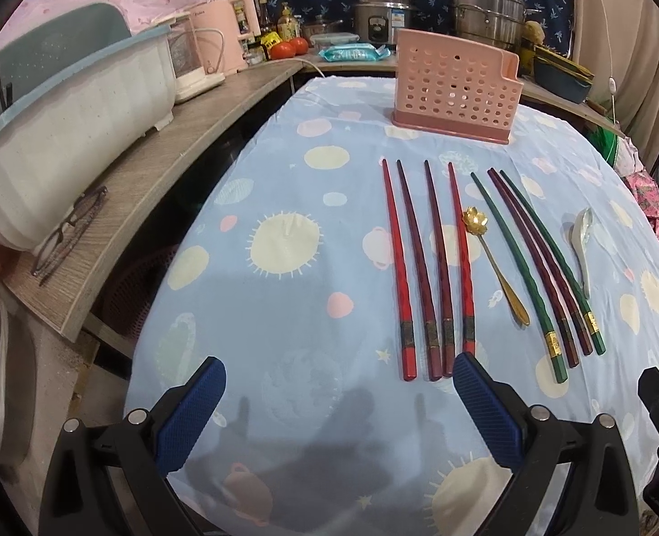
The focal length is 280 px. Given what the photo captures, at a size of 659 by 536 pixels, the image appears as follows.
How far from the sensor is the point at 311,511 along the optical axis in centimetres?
11.4

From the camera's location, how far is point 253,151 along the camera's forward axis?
0.340 metres

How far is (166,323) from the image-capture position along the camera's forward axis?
0.198 metres

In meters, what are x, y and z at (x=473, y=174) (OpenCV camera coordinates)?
(0.165, -0.108, 0.278)

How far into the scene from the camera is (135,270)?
1.485ft

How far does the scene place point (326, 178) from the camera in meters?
0.285

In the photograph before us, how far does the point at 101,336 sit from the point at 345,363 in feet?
0.897

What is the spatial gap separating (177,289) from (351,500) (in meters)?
0.210

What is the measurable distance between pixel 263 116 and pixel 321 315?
0.464 meters

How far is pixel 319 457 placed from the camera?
135 mm

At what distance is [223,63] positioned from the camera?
1.765 feet

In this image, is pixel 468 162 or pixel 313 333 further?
pixel 468 162

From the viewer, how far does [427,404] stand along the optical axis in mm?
147

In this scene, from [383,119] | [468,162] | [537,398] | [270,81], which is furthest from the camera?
[270,81]

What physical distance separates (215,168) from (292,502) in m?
0.605

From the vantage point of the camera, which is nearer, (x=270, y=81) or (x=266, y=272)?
(x=266, y=272)

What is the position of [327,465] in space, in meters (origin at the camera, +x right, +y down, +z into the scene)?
(-0.002, 0.114, 0.132)

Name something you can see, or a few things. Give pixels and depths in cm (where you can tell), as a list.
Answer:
- pink appliance (219, 31)
- white ceramic spoon (583, 248)
- wooden counter (155, 171): 26.2 cm
- pink perforated utensil holder (456, 92): 28.9 cm
- white tub (65, 130)
- gold flower-bowl spoon (495, 270): 20.1 cm
